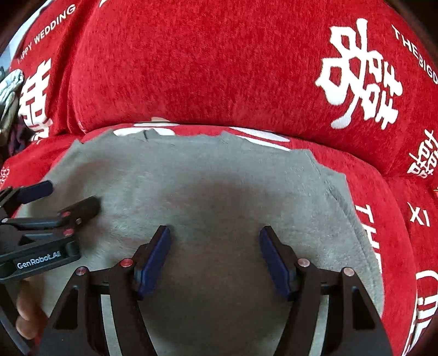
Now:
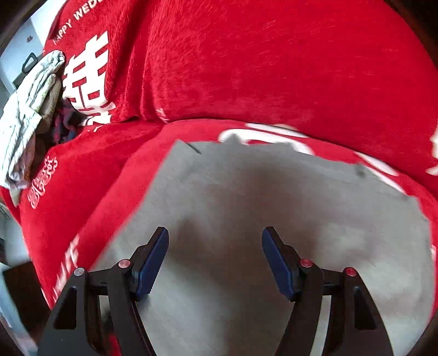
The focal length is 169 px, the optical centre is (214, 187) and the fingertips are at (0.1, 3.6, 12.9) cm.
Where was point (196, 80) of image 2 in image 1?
[93, 95]
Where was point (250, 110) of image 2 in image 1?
[128, 112]
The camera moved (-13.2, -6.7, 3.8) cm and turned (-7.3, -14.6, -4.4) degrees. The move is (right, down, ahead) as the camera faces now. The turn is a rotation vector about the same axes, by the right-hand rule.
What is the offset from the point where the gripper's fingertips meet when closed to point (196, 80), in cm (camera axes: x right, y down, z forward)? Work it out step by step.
Same point in image 1: (93, 95)
Lens distortion: too large to triangulate
Estimated depth ≈ 21.5 cm
Right of the camera ≈ -2.7 cm
Down from the camera ≈ -15.9 cm
Offset = (right, down, depth) - fingertips = (-2.7, -15.9, 21.5) - (0.1, 3.6, 12.9) = (-2.8, -19.5, 8.6) cm
Between the fingers? no
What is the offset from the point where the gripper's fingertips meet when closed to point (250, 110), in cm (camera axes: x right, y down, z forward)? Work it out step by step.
Same point in image 1: (128, 112)
Lens distortion: too large to triangulate
Estimated depth ≈ 23.0 cm
Right of the camera ≈ 5.4 cm
Down from the camera ≈ -11.4 cm
Offset = (right, down, depth) - fingertips = (5.4, -11.4, 23.0) - (0.1, 3.6, 12.9) = (5.3, -15.0, 10.1) cm
Between the fingers? no
